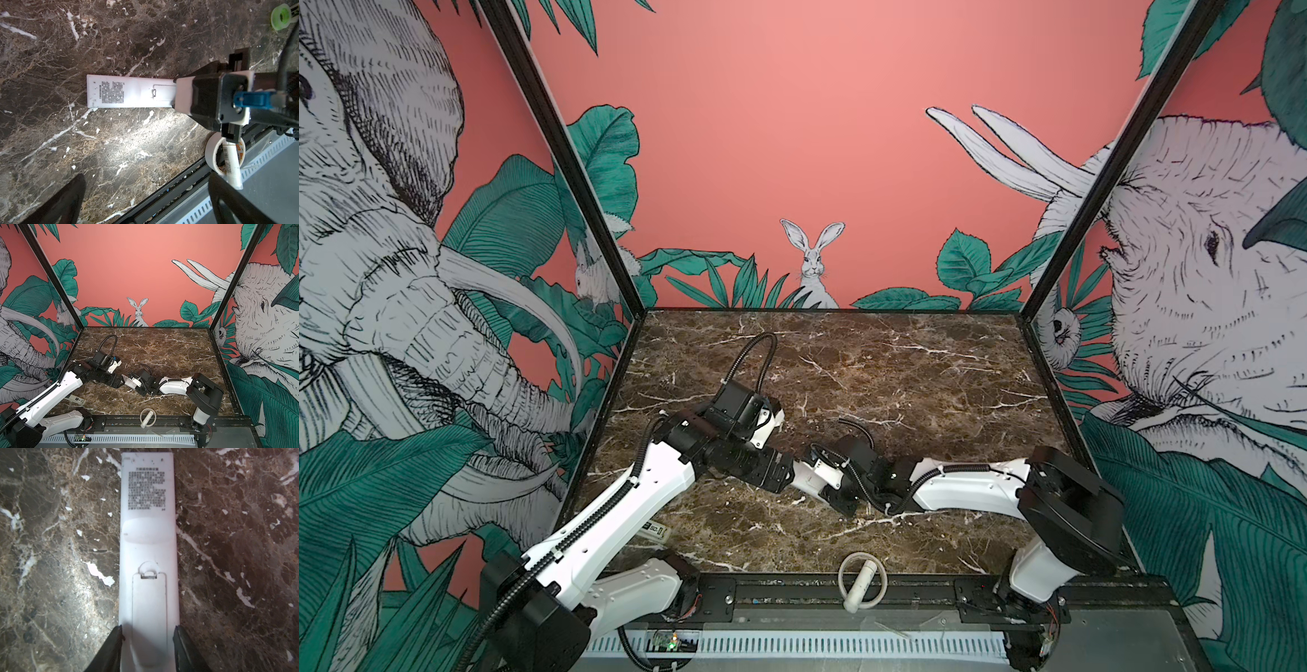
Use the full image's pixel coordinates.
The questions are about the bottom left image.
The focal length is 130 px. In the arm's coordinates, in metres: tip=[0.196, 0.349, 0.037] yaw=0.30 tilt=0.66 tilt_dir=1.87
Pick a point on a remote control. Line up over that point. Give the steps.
Remote control: at (148, 549)
Where the gripper would land: (145, 633)
Error right in the image ≈ 0.003 m
Error up in the image ≈ 0.058 m
Image right, in the arm's axes = (cos(yaw), sin(yaw)) = (cos(0.30), sin(0.30)) = (0.955, 0.296)
Image up, in the arm's axes = (-sin(yaw), cos(yaw)) = (-0.296, 0.955)
Move = error right × image right + error up × image up = 0.003 × (0.955, 0.296) + 0.058 × (-0.296, 0.955) = (-0.014, 0.056) m
Goal = tip + move = (0.196, 0.349) + (-0.014, 0.056) = (0.182, 0.405) m
Length of the move = √((-0.014)² + 0.056²) = 0.058 m
Lined up already (within 0.02 m)? 0.058 ≥ 0.02, so no
